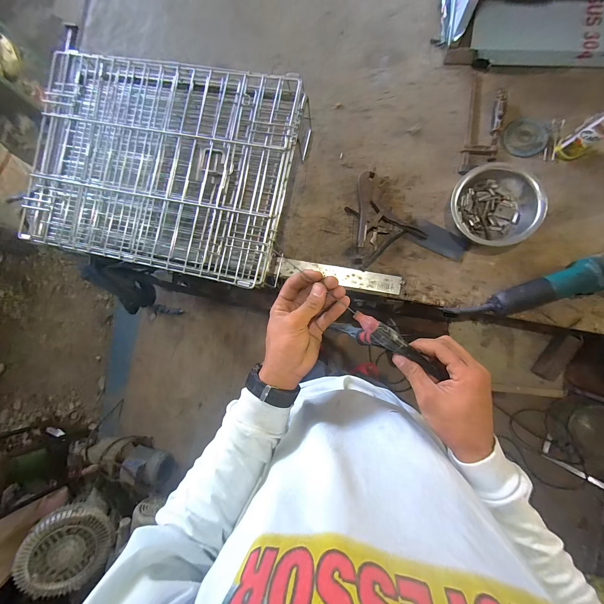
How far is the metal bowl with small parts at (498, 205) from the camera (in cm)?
60.6
